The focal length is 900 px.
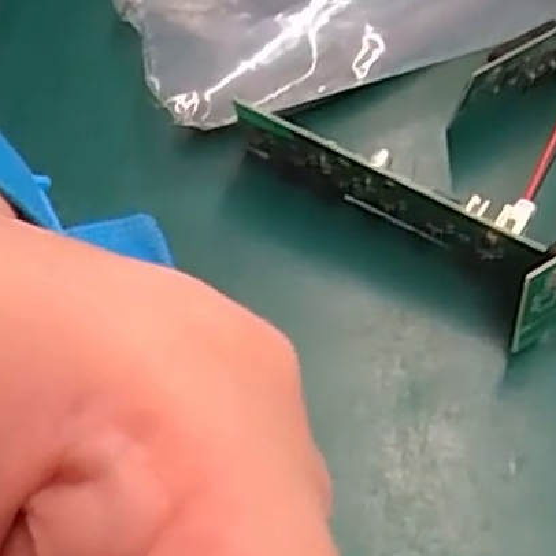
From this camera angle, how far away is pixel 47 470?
0.071 meters

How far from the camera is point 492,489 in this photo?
181 millimetres

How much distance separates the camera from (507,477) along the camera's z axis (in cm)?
18.2

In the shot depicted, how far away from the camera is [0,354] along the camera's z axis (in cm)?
7.5

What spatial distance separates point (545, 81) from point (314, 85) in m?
0.063

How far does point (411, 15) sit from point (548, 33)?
1.43 inches

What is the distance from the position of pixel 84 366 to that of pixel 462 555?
0.120m

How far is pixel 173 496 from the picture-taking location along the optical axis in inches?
2.65

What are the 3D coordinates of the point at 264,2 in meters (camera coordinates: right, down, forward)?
(-0.004, -0.078, 0.254)

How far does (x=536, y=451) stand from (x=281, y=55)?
113 millimetres

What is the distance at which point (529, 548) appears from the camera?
0.173 meters

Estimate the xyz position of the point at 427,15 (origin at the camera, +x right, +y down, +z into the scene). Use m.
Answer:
(0.040, -0.070, 0.244)

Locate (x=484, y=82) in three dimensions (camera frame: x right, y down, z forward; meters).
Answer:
(0.050, -0.048, 0.224)

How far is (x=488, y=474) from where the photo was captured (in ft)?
0.599

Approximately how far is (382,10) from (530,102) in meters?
0.047

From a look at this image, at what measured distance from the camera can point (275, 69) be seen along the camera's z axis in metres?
0.230

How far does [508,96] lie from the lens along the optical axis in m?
0.239
